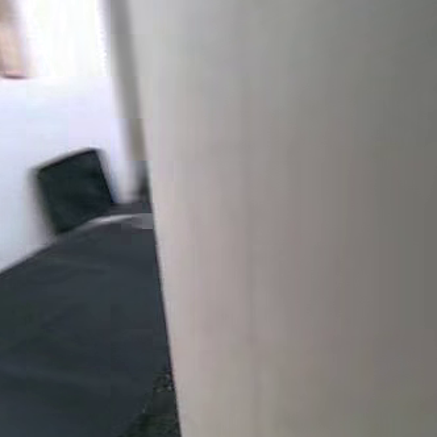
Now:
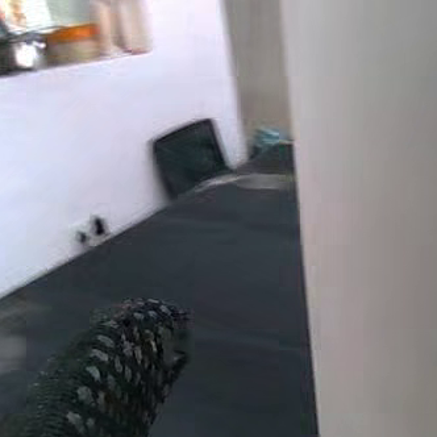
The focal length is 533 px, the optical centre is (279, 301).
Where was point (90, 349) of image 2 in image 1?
moved
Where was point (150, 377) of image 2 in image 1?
on the gripper
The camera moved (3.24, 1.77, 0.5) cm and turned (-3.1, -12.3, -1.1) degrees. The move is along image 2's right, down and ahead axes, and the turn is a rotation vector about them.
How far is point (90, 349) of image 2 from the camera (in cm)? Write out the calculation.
Match in image 1: it moved, so can't triangulate
Depth by eye ≈ 7.8 cm
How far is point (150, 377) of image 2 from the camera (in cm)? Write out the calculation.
Match in image 1: it moves with the camera, so can't triangulate
Depth by eye ≈ 8.5 cm
